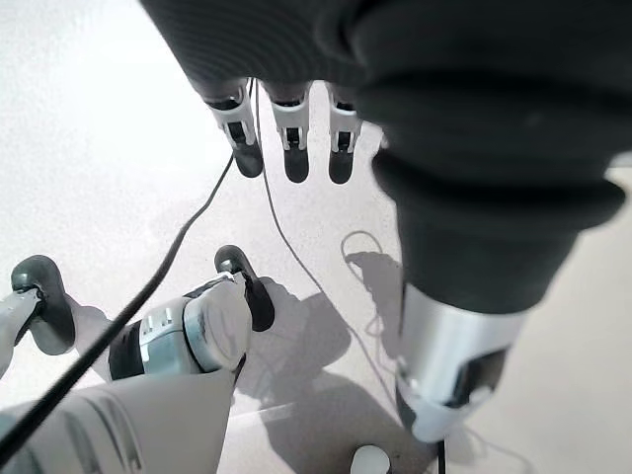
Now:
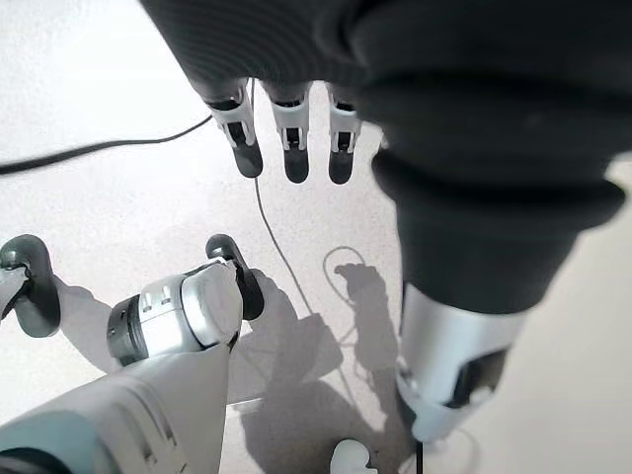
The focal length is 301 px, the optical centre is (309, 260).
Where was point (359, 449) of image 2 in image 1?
[380, 456]
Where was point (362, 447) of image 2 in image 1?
[383, 453]
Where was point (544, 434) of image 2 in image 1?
[577, 445]
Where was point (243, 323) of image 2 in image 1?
[254, 336]
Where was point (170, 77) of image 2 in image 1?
[169, 88]
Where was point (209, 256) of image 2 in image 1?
[218, 269]
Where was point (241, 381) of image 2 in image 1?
[257, 391]
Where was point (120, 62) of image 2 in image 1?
[119, 76]
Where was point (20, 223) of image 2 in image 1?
[30, 245]
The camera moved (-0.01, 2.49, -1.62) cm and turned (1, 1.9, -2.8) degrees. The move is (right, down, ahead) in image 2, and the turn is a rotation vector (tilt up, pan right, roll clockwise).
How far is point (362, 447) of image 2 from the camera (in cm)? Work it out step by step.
In image 1: (383, 453)
Lens distortion: small
With the camera's turn undone = (383, 453) rotated by (-1, -1.9, 2.8) degrees = (364, 462)
Shift in y = 462 - 447 = 15 px
Pixels from centre = 462 - 260 = 202 px
Depth = (focal length × move down - pixels from centre × move ahead) / shift = (301 × 2.49 - 202 × (-1.62)) / 15 = (749.49 - (-327.24)) / 15 = 1076.73 / 15 = 71.8 cm
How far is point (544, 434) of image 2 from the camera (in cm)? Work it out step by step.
In image 1: (577, 445)
Lens distortion: small
With the camera's turn undone = (577, 445) rotated by (-1, -1.9, 2.8) degrees = (553, 459)
Shift in y = 459 - 434 = 25 px
Pixels from centre = 459 - 260 = 199 px
Depth = (focal length × move down - pixels from centre × move ahead) / shift = (301 × 2.49 - 199 × (-1.62)) / 25 = (749.49 - (-322.38)) / 25 = 1071.87 / 25 = 42.9 cm
